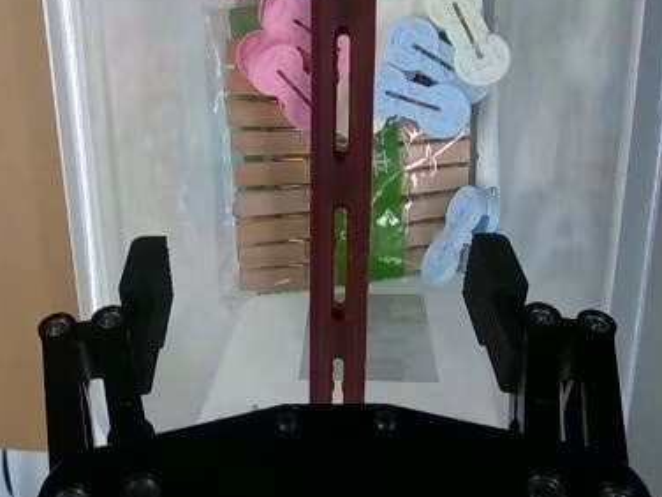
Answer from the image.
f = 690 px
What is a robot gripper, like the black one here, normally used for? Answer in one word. Grasping
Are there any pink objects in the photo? Yes, at the top.
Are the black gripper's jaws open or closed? Wide open
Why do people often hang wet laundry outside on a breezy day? Moving air carries moisture away, so the laundry dries faster.
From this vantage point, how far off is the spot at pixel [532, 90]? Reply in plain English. Roughly 34.8cm from the viewpoint.
